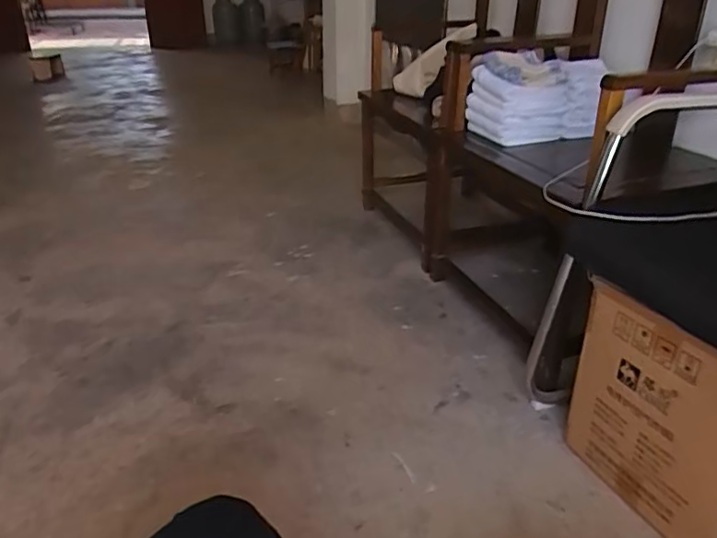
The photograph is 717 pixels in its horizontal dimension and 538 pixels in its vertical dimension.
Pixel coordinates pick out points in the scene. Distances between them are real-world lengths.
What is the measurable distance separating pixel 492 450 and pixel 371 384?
11.90 inches

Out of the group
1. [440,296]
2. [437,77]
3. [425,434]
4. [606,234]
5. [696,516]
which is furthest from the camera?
[437,77]

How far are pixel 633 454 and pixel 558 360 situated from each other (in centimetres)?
29.6

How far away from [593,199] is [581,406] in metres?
0.38

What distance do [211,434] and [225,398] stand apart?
0.329 feet

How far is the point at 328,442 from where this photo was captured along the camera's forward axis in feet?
3.69

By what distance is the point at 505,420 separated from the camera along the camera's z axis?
3.959 ft

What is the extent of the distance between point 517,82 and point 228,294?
957 millimetres

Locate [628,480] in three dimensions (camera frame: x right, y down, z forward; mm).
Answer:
(460, 360, 979)

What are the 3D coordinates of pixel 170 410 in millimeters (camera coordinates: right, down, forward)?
(-386, 291, 1183)

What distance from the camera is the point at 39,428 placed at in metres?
1.13

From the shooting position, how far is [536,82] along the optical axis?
4.493 feet

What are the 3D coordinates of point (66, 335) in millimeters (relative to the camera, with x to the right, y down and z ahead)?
(-723, 166, 1426)

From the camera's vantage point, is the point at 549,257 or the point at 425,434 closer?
the point at 425,434

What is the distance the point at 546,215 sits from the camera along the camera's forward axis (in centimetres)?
172.3

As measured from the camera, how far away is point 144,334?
4.802 ft

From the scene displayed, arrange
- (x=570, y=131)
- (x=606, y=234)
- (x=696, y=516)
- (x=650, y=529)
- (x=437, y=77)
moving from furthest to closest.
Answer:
(x=437, y=77) → (x=570, y=131) → (x=606, y=234) → (x=650, y=529) → (x=696, y=516)

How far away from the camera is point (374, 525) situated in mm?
968

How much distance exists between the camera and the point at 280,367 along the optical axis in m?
1.30

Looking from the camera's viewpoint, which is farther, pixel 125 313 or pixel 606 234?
pixel 125 313

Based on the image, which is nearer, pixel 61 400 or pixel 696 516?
pixel 696 516

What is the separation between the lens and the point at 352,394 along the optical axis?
1254mm

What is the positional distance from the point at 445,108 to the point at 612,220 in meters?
0.76
